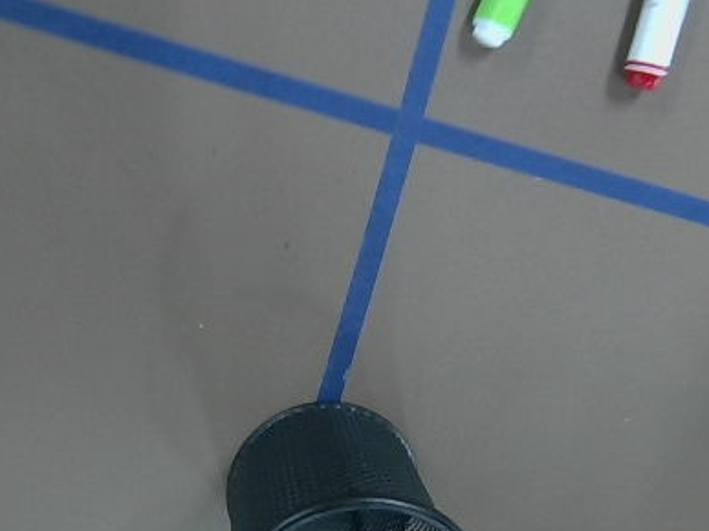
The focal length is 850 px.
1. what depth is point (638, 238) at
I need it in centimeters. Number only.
36
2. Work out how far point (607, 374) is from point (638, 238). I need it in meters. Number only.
0.06
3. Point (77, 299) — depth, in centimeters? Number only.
33
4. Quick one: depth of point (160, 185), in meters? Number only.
0.33
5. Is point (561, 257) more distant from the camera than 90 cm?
No
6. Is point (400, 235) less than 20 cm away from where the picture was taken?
No
